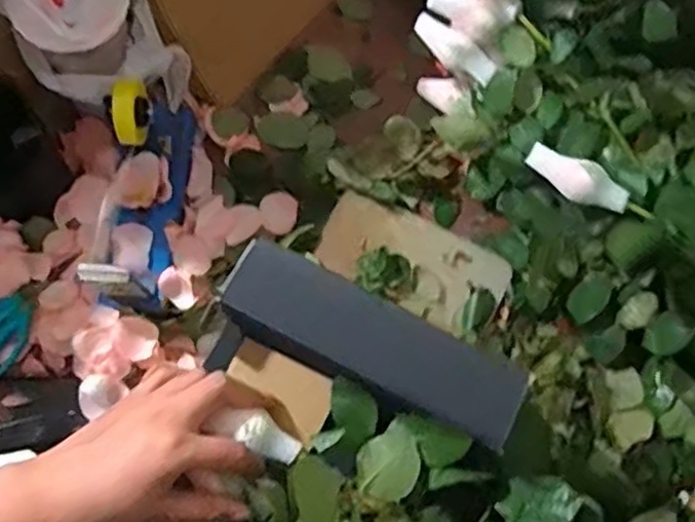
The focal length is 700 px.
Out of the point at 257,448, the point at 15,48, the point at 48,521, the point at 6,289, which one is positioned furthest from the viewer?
the point at 6,289

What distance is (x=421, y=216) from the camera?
686mm

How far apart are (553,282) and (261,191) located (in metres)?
0.296

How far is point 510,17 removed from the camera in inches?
24.42

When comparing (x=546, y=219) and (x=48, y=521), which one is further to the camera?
(x=546, y=219)

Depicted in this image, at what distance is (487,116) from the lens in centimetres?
64.7

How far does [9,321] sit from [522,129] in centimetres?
50.3

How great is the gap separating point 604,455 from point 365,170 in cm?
33.8

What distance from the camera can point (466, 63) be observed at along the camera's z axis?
0.633 m

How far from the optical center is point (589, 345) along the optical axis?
0.655 metres

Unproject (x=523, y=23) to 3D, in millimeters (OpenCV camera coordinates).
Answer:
(154, -208, 618)

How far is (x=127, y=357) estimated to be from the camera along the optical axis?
2.020ft

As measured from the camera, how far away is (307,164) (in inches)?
27.35

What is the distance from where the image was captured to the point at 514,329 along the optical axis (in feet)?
2.132

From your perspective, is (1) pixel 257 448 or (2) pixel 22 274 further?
(2) pixel 22 274

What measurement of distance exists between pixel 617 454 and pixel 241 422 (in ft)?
1.099

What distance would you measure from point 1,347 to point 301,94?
383mm

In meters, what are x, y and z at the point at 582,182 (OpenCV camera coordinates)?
(0.199, -0.066, 0.598)

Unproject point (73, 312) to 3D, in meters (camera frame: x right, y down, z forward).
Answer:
(-0.256, 0.048, 0.646)

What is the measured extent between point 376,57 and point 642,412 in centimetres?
44.0

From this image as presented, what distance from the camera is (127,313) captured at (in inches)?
24.26

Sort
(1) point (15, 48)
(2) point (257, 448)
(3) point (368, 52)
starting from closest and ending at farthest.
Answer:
(2) point (257, 448) → (1) point (15, 48) → (3) point (368, 52)

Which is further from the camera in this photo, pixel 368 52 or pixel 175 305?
pixel 368 52
